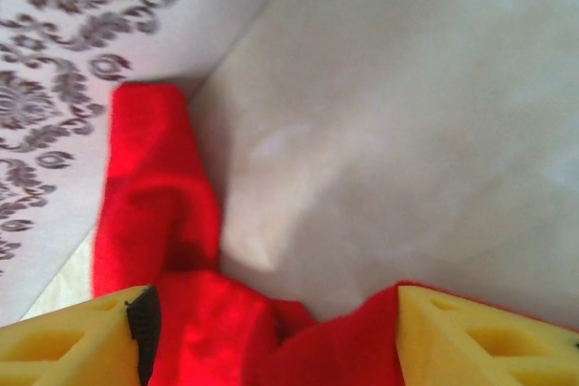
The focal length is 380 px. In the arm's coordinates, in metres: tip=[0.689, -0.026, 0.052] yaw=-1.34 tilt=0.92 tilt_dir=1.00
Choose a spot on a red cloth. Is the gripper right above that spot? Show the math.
Red cloth: pixel (227, 335)
Where the gripper would land: (344, 287)
Error right in the picture ≈ -0.042 m
Error up in the picture ≈ -0.020 m
Picture right, in the arm's axes = (cos(yaw), sin(yaw)) = (cos(-1.34), sin(-1.34)) = (0.229, -0.973)
Picture up, in the arm's axes = (-sin(yaw), cos(yaw)) = (0.973, 0.229)
Move = error right × picture right + error up × picture up = -0.042 × (0.229, -0.973) + (-0.020) × (0.973, 0.229) = (-0.029, 0.036) m
New position = tip + move = (0.689, -0.026) + (-0.029, 0.036) = (0.660, 0.010) m
Length of the move = √((-0.029)² + 0.036²) = 0.046 m
Lined up (within 0.02 m)? 0.046 ≥ 0.02, so no
